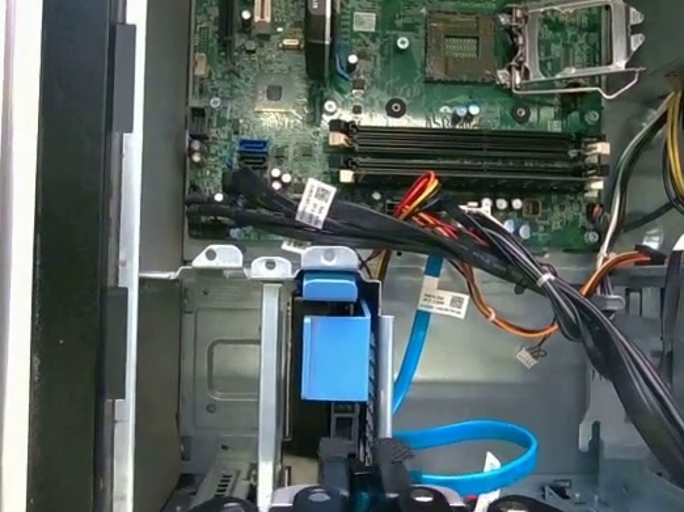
Find the distance between the disk seen at (x=337, y=356) and the camera. In centimetres, please. Digits only. -> 16.0
Find the distance between point (x=295, y=96) and the camera. In centimetres, please. Digits only. -> 30.4
Find the distance between point (x=28, y=506) and the camera. In centimetres, please. Digits only. -> 13.7
Find the distance between point (x=160, y=300) and the camera. In centimetres, please. Digits only. -> 26.1
Find the distance between point (x=531, y=261) and the camera. In centimetres, please. Digits only. -> 24.6
Find the distance between point (x=330, y=39) and the camera. In centimetres, please. Digits only. -> 24.9
